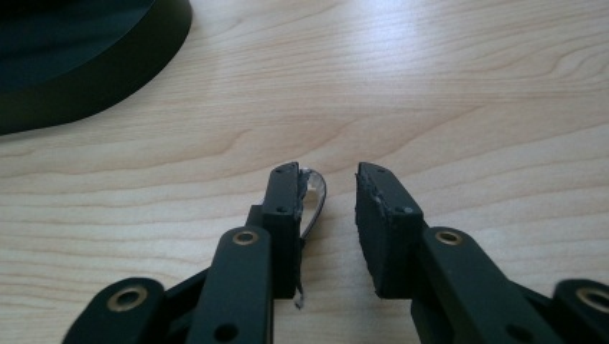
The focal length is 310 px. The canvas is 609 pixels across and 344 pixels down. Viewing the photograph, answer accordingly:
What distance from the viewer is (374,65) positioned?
165 millimetres

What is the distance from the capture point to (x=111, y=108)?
0.624ft

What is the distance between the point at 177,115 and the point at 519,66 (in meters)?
0.18

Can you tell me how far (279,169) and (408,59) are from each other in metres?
0.11

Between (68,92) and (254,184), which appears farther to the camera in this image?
(68,92)

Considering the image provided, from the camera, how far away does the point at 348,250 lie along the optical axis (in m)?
0.12

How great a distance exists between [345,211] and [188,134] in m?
0.09

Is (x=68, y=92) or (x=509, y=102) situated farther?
(x=68, y=92)

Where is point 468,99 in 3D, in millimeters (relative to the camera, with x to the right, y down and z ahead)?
(75, -33, 142)

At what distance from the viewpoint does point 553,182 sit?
0.12 metres

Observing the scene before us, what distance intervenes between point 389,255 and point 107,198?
5.64 inches

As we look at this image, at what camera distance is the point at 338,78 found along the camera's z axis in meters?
0.17

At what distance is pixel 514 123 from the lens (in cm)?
13.1

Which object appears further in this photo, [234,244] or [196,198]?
[196,198]

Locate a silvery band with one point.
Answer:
(315, 195)

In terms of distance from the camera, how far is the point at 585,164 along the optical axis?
0.383 ft

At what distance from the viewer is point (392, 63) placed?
0.534ft

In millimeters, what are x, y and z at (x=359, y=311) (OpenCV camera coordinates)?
(19, 48, 107)
